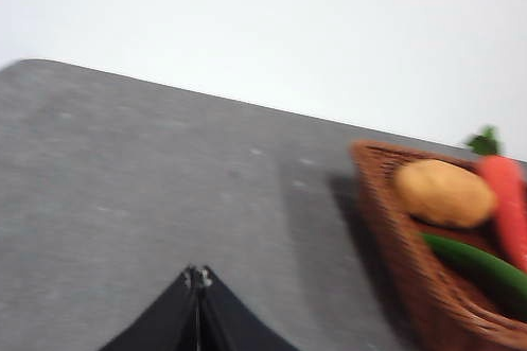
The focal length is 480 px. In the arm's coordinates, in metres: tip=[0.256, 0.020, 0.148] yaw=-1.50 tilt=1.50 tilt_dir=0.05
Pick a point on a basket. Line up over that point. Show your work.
Basket: at (471, 340)
Where the gripper would land: below the picture
Offset right in the picture ~ 0.181 m
Offset up in the picture ~ 0.110 m
Picture right, in the arm's axes = (cos(yaw), sin(yaw)) = (cos(-1.50), sin(-1.50)) = (0.071, -0.997)
Picture up, in the arm's axes = (-sin(yaw), cos(yaw)) = (0.997, 0.071)
Move = offset right * picture right + offset up * picture up = 0.181 * (0.071, -0.997) + 0.110 * (0.997, 0.071) = (0.123, -0.173) m
Goal = tip + move = (0.256, 0.020) + (0.123, -0.173) = (0.379, -0.153) m
Length of the move = sqrt(0.123**2 + (-0.173)**2) = 0.212 m
Lined up before the move (within 0.02 m)? 0.212 >= 0.02, so no
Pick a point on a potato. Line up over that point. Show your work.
Potato: at (438, 192)
Where the gripper would land: below the picture
Offset right in the picture ~ 0.247 m
Offset up in the picture ~ 0.303 m
Picture right, in the arm's axes = (cos(yaw), sin(yaw)) = (cos(-1.50), sin(-1.50)) = (0.071, -0.997)
Picture up, in the arm's axes = (-sin(yaw), cos(yaw)) = (0.997, 0.071)
Move = offset right * picture right + offset up * picture up = 0.247 * (0.071, -0.997) + 0.303 * (0.997, 0.071) = (0.320, -0.225) m
Goal = tip + move = (0.256, 0.020) + (0.320, -0.225) = (0.576, -0.205) m
Length of the move = sqrt(0.320**2 + (-0.225)**2) = 0.391 m
Lined up before the move (within 0.02 m)? 0.391 >= 0.02, so no
